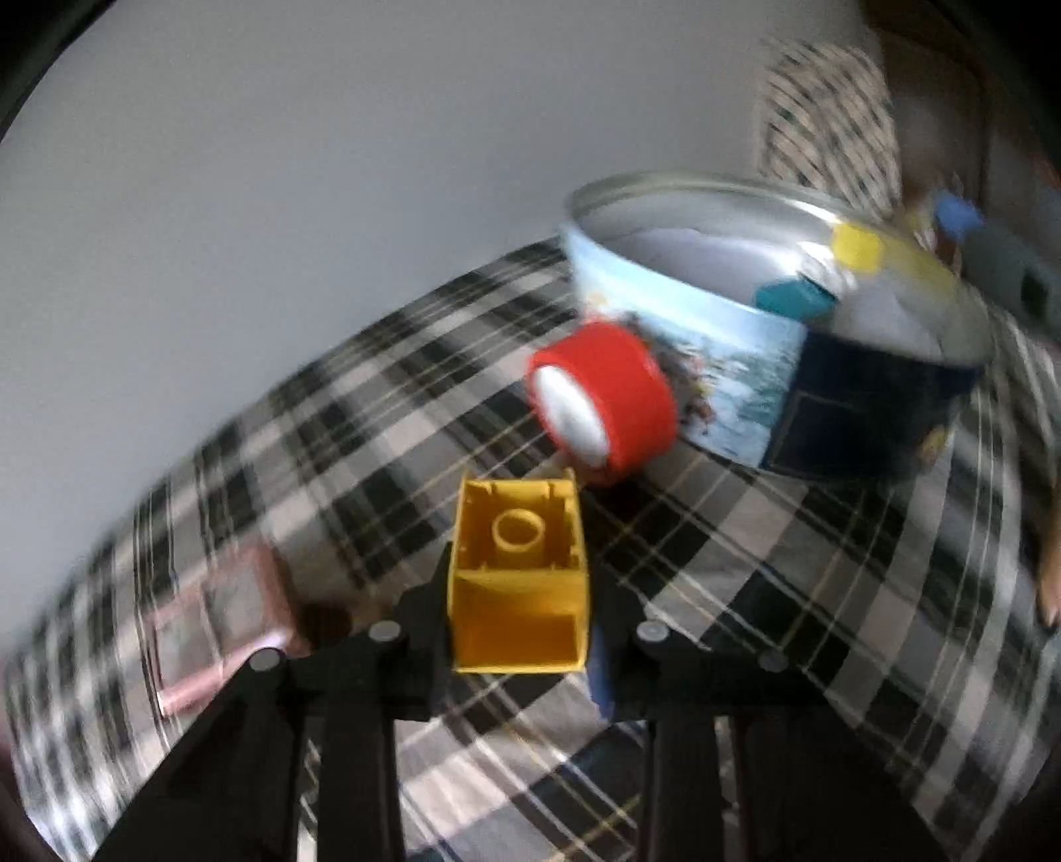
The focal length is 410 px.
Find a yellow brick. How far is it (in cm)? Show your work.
Pixel: (520, 583)
Edges: (447, 576), (589, 571)
Apparent span = sqrt((589 - 447)^2 + (576 - 571)^2) = 142 px
True span: about 3.3 cm
Distance from the camera = focal length * true span / apparent span = 410 * 3.3 / 142 = 9.5 cm
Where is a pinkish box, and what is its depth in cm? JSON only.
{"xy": [218, 616], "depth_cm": 10.5}
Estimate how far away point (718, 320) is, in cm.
11.9
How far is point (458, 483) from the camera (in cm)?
17.1
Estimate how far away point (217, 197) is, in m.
0.151
